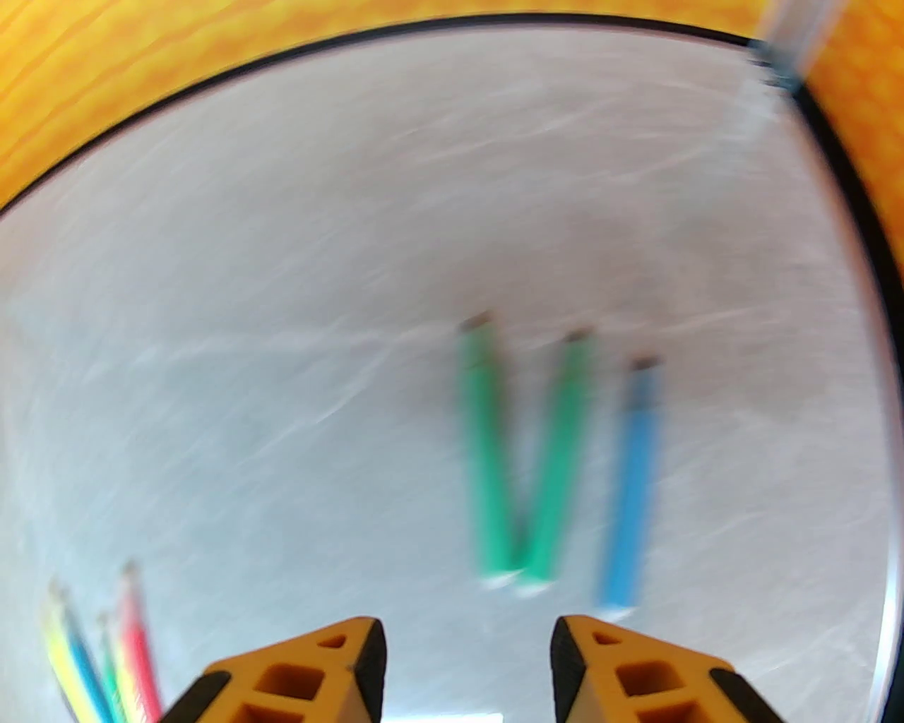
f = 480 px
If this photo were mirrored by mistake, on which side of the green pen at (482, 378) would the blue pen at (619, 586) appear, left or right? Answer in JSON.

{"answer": "left"}

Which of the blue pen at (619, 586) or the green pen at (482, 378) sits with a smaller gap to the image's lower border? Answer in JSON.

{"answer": "the blue pen"}

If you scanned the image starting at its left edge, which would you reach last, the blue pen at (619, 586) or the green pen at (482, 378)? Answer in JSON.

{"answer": "the blue pen"}

